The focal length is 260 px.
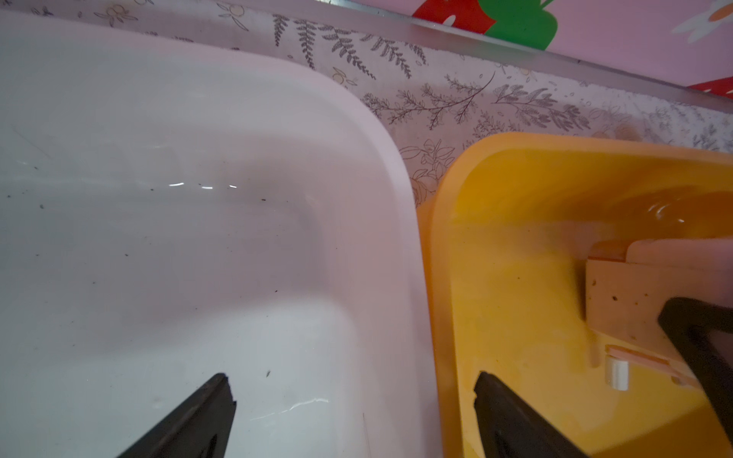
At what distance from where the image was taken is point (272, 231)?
0.481 ft

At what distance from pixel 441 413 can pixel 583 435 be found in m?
0.181

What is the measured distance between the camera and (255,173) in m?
0.144

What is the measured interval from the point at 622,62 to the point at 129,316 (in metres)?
0.467

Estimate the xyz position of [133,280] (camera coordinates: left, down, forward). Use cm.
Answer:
(11.1, 2.1, 12.7)

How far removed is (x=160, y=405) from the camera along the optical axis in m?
0.123

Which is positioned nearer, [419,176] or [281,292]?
[281,292]

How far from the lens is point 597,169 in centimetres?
14.2

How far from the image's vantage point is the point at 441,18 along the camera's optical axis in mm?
213

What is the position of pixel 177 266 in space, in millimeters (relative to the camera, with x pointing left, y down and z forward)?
(93, 15, 132)

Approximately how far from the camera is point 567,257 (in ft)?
0.653

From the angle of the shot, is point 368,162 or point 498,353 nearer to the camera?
point 368,162

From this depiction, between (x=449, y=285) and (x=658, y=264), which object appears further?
(x=658, y=264)

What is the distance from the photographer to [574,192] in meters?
0.168

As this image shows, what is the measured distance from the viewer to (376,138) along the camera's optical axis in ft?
0.313

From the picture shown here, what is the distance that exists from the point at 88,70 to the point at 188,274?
0.085m

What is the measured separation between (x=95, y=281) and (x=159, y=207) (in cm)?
4.3

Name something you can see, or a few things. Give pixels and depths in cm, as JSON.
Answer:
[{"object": "white storage box", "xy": [159, 238], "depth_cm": 13.2}]
